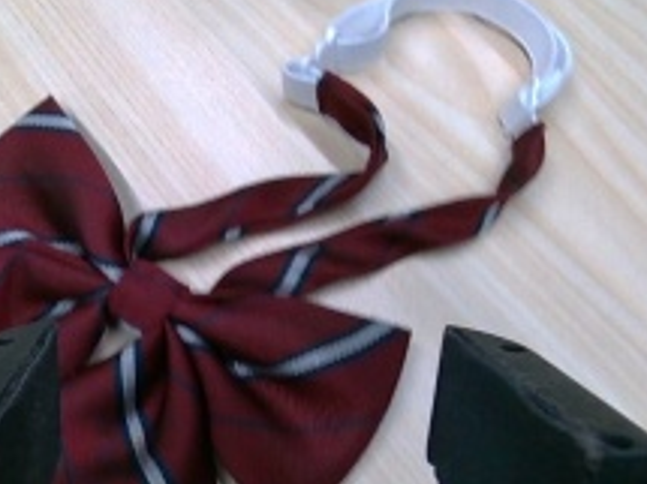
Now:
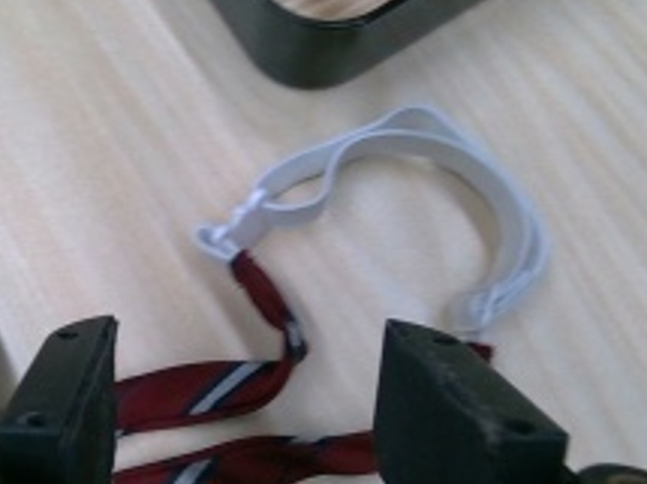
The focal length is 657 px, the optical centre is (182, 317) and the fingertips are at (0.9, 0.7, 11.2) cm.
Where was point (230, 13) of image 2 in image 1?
out of view
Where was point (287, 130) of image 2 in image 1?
[341, 5]
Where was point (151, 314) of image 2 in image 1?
[250, 147]
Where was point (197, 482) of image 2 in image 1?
[311, 261]
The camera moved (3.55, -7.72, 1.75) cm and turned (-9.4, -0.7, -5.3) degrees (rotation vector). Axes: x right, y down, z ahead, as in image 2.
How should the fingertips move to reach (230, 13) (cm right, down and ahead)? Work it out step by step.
Match in image 1: out of view, so can't triangulate
Estimated depth ≈ 16.4 cm
Right of the camera = (x - centre x) × depth / focal length = (230 - 182) × 16.4 / 657 = 1.2 cm
Down from the camera = (y - centre y) × depth / focal length = (13 - 317) × 16.4 / 657 = -7.6 cm
From the fingertips = (right, down, depth) - fingertips = (1.2, -7.6, 16.4) - (0.9, 0.7, 11.2) = (0.3, -8.3, 5.2) cm
Is that point where the fingertips would close? no
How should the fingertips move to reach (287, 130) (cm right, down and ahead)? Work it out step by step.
Match in image 1: (341, 5)
Lens distortion: small
Corrected for the turn = (341, 5) rotated by (9.4, 0.7, 5.3) degrees = (402, -122)
Shift in y = -122 - 130 = -252 px
Pixels from centre = -122 - 317 = -439 px
Depth = (focal length × move down - pixels from centre × move ahead) / shift = (657 × (-7.72) - (-439) × 1.75) / (-252) = (-5072.04 - (-768.25)) / (-252) = -4303.79 / (-252) = 17.1 cm
Right of the camera = (x - centre x) × depth / focal length = (287 - 182) × 17.1 / 657 = 2.7 cm
Down from the camera = (y - centre y) × depth / focal length = (130 - 317) × 17.1 / 657 = -4.9 cm
From the fingertips = (right, down, depth) - fingertips = (2.7, -4.9, 17.1) - (0.9, 0.7, 11.2) = (1.8, -5.6, 5.9) cm
Is that point where the fingertips would close? no
